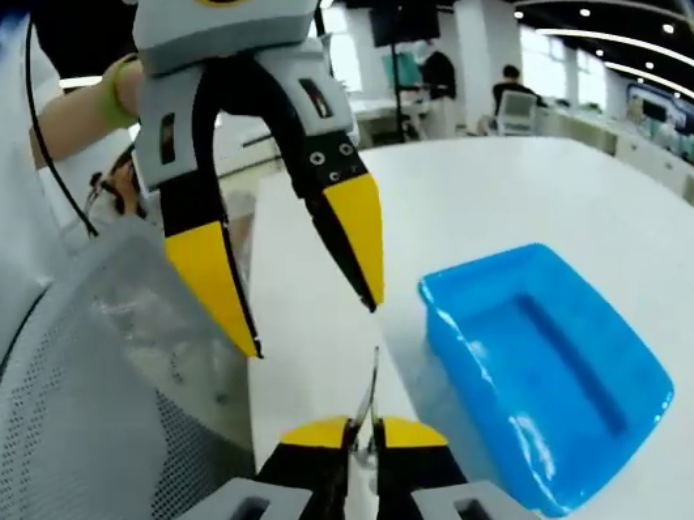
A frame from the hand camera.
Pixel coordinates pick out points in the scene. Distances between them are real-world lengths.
1. Please determine how far apart the spot at pixel <387, 451> and the spot at pixel <430, 448> are. Tell me briefly.
Around 1.4 centimeters.
2. Hey, which is nearer the camera, the blue container located at <541, 386> or the spot at pixel <420, 460>? Tell me briefly.
the spot at pixel <420, 460>
3. What's the camera's distance to the spot at pixel <140, 332>? Tell me briefly.
Roughly 17.0 centimeters from the viewpoint.
4. Quick one: depth of the spot at pixel <430, 448>? Answer in a sentence.
The camera is 6.9 centimeters from the spot at pixel <430, 448>.
5. For this photo, is the spot at pixel <387, 451> or the spot at pixel <472, 161> closer to the camera? Tell me briefly.
The spot at pixel <387, 451>.
6. which of the spot at pixel <428, 362> and the spot at pixel <533, 177> does the camera see from farther away
Answer in a sentence.
The spot at pixel <533, 177> lies farther out.
